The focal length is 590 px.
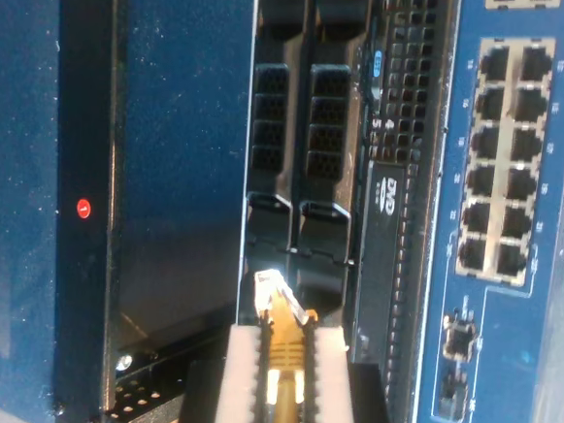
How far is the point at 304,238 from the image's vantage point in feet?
0.838

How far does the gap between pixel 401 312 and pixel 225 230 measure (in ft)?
0.892

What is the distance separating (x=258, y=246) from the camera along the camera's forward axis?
0.268 meters

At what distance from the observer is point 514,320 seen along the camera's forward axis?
224mm

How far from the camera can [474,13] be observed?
220 millimetres

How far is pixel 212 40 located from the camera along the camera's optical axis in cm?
43.8

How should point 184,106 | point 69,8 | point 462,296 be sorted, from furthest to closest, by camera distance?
point 184,106
point 69,8
point 462,296

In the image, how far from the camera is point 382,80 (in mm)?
230

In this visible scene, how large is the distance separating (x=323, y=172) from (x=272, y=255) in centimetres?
4.6

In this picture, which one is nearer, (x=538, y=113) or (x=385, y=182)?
(x=538, y=113)

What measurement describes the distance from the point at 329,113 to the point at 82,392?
0.234m

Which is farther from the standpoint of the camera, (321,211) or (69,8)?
(69,8)

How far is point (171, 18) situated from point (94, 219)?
0.151 meters

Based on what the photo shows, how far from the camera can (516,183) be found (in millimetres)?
219

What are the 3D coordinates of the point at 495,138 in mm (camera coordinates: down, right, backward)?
(-27, 80, -221)

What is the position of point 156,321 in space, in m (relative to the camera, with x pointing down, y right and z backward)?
(0.081, -0.092, -0.438)

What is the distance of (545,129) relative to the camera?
0.697 feet

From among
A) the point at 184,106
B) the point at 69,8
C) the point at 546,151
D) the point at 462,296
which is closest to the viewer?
the point at 546,151

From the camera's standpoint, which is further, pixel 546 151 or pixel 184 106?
pixel 184 106

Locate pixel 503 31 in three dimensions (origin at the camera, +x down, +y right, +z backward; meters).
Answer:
(-0.066, 0.081, -0.216)

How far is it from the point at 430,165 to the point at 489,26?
55 mm

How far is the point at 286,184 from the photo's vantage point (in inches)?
10.07

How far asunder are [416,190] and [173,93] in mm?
238
